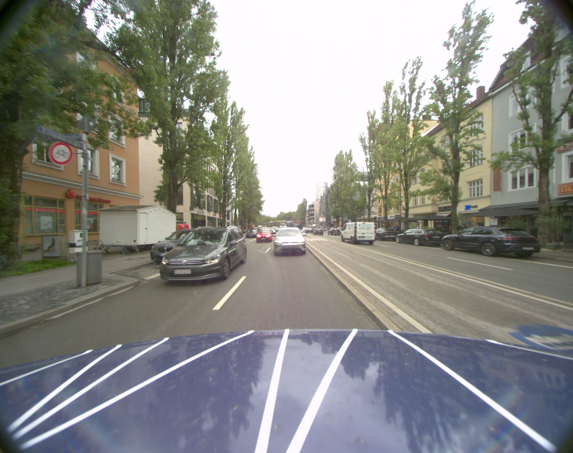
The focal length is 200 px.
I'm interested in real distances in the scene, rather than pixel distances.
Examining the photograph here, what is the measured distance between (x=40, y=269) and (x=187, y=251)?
6559mm

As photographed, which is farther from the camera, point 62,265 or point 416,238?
point 416,238

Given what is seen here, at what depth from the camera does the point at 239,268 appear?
8.37m

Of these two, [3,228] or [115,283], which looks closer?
[115,283]

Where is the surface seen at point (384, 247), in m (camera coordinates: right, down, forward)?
(7.83, 1.51, 16.27)

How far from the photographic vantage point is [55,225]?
1443cm

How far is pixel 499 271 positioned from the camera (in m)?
7.55

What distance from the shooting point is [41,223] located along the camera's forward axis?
13.1m

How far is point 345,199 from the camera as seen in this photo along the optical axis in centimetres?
5769

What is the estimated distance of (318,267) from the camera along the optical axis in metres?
8.12

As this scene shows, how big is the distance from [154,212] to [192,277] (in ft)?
35.4

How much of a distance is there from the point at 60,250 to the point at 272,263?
9.15 meters

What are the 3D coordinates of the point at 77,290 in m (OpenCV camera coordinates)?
(-5.24, 1.53, 5.01)

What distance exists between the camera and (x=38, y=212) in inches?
505

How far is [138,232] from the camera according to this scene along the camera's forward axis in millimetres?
12092

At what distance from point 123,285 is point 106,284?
55 cm

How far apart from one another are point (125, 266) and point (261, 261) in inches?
236

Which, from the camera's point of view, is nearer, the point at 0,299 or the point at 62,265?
the point at 0,299

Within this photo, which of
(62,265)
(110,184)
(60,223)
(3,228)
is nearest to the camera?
(3,228)

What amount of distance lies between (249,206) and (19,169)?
40.0 meters

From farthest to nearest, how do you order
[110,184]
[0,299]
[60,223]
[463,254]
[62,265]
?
1. [110,184]
2. [60,223]
3. [463,254]
4. [62,265]
5. [0,299]

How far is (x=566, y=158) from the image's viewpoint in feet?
51.3

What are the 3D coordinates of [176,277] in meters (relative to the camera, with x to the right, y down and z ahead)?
(-2.88, 1.27, 5.21)
